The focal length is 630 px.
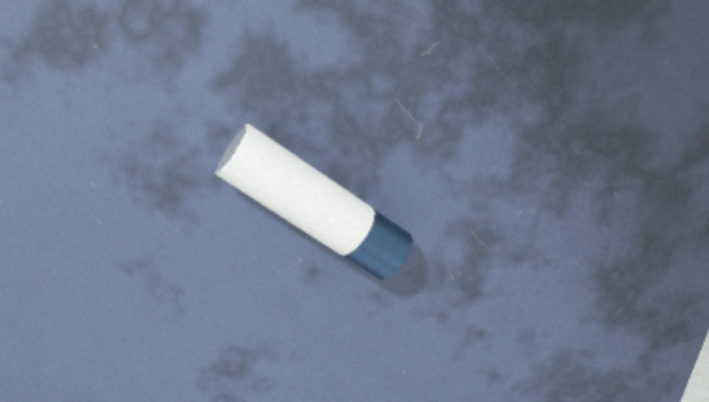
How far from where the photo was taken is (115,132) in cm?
19.1

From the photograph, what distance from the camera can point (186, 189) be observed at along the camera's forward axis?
0.662 feet

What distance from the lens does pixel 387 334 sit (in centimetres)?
23.6

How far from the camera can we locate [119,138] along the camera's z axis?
0.629 ft

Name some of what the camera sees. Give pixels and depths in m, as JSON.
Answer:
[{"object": "battery", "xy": [313, 202], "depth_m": 0.193}]
